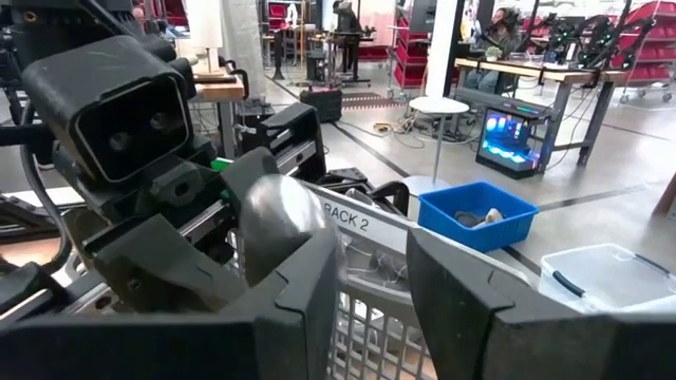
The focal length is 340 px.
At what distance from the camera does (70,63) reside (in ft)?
0.45

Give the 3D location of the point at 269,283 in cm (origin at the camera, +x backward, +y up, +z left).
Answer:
(-6.9, -1.9, 1.4)

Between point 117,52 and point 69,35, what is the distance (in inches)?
2.00

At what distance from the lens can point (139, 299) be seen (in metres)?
0.14

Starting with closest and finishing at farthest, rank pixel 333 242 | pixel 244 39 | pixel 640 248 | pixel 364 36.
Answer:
pixel 333 242 < pixel 640 248 < pixel 244 39 < pixel 364 36

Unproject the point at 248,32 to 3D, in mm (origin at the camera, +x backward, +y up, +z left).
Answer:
(-3198, 1457, 827)

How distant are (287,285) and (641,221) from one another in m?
3.04

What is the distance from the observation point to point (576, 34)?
3.04m

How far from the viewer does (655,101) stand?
15.784 ft

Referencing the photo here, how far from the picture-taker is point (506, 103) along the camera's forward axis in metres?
2.97

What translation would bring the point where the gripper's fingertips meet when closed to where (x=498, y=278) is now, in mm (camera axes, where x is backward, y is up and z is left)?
(38, 0, -23)

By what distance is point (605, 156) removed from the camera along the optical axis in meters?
3.38

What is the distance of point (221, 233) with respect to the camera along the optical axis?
177 mm

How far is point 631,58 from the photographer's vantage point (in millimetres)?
3146

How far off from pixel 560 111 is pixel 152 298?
10.835 ft

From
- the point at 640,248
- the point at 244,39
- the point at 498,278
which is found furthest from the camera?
the point at 244,39

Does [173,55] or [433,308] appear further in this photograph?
[173,55]

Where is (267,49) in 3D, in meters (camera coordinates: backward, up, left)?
(-5.256, 2.130, 1.065)

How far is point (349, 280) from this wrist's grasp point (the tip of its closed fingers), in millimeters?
84

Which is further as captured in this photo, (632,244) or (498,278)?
(632,244)

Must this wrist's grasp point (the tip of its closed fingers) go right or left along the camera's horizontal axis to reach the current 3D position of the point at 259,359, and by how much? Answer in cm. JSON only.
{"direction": "left", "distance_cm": 1.9}

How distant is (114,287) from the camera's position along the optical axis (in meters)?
0.14

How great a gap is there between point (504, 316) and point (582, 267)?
5.723 feet

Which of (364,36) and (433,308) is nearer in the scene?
(433,308)

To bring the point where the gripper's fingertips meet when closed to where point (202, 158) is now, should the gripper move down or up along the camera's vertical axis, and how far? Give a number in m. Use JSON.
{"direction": "up", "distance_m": 0.034}

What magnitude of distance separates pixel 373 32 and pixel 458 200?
3.89m

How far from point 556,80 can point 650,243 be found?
1.35 meters
